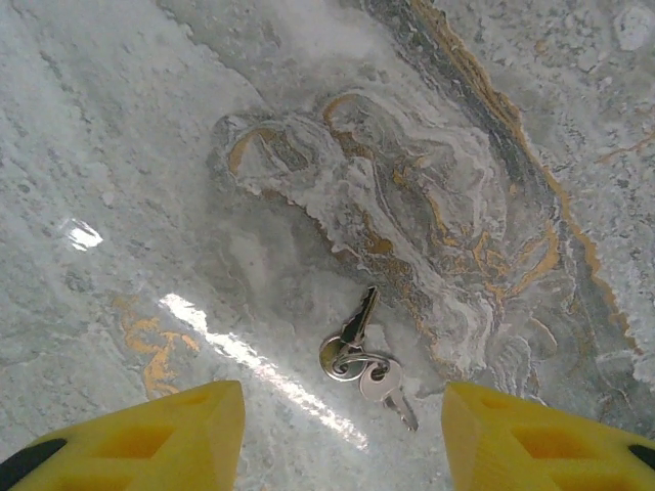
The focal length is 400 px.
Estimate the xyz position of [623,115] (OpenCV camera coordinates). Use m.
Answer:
(0.078, -0.035, 0.106)

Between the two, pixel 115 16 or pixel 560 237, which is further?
pixel 560 237

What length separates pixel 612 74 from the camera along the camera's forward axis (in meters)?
0.103

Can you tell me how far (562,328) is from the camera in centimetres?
12.3

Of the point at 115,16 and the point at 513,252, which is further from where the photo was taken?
the point at 513,252

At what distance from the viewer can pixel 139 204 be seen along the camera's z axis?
0.346ft

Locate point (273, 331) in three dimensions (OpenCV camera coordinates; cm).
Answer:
(-1.7, 2.5, 11.8)

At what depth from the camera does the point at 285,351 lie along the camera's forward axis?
4.73 inches

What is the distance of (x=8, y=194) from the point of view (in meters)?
0.103

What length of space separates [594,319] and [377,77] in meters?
0.098

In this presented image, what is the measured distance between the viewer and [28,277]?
109 mm

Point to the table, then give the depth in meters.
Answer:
(154, 153), 0.102 meters

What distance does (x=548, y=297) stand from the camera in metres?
0.120

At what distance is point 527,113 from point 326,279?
7.0 centimetres

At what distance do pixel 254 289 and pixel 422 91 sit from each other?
7.0 cm

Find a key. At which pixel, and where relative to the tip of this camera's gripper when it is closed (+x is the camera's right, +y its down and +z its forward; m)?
[359,318], offset (0.007, -0.014, 0.025)

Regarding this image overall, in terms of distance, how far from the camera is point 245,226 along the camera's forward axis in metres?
0.109

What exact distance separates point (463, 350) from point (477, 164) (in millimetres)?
57
